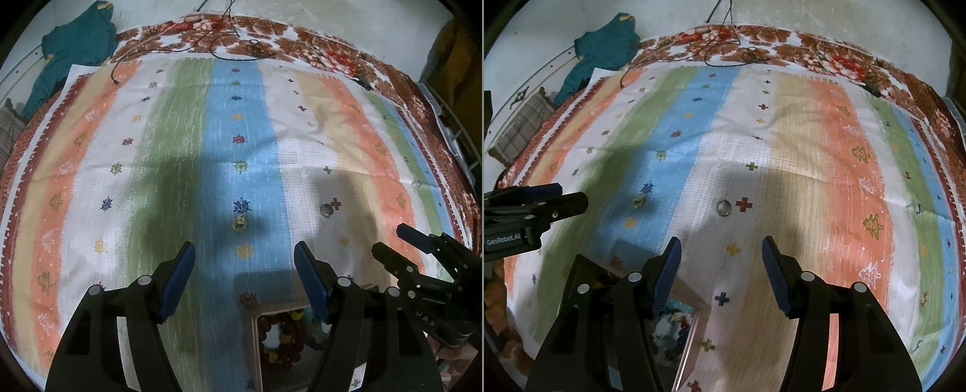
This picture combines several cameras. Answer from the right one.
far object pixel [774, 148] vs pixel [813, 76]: pixel [813, 76]
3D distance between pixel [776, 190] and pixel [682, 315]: 18.5cm
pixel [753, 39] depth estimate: 54.0cm
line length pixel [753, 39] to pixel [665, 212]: 75.5cm
